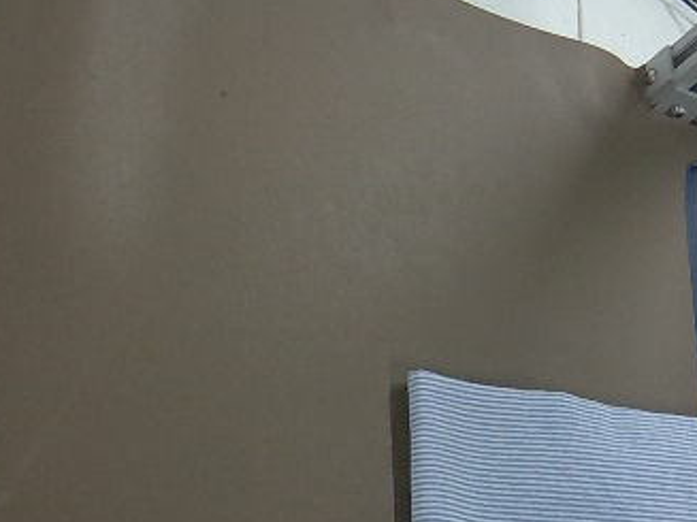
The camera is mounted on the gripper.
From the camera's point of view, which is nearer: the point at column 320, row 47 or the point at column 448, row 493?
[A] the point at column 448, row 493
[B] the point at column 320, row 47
A

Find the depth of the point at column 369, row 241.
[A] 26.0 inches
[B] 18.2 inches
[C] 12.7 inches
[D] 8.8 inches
B

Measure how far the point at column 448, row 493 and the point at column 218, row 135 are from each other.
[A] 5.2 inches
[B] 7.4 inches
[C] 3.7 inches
B

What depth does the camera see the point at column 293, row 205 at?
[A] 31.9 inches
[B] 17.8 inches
B

